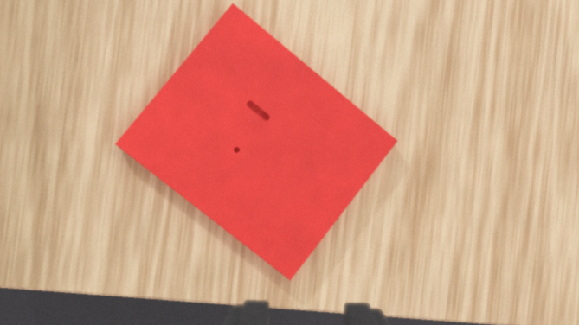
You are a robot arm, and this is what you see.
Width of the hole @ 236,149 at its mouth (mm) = 4
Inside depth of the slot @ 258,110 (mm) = 4
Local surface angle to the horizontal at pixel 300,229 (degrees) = 0
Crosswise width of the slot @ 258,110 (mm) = 5
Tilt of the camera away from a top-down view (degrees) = 9
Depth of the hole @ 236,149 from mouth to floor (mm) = 3
